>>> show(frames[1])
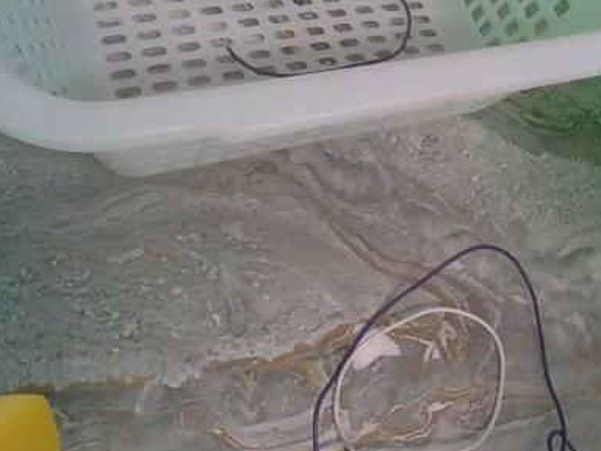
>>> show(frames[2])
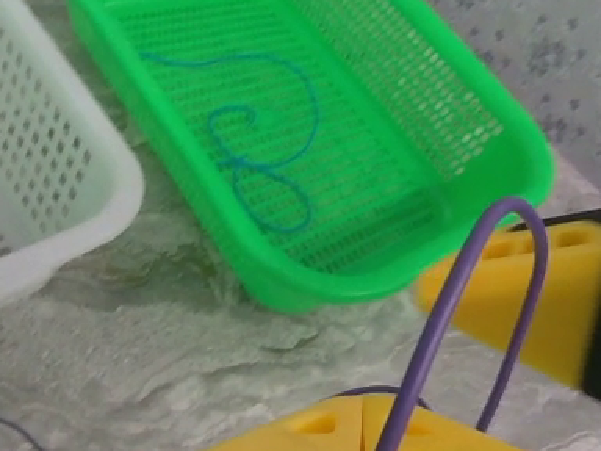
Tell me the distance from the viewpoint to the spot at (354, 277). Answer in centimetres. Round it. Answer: Approximately 32 cm
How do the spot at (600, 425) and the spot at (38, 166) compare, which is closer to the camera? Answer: The spot at (38, 166)
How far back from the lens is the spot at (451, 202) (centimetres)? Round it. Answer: Approximately 50 cm
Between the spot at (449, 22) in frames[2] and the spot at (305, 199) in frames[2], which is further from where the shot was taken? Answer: The spot at (449, 22) in frames[2]
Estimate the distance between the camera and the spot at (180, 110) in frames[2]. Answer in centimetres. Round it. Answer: Approximately 47 cm
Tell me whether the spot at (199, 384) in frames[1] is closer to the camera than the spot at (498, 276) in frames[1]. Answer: Yes
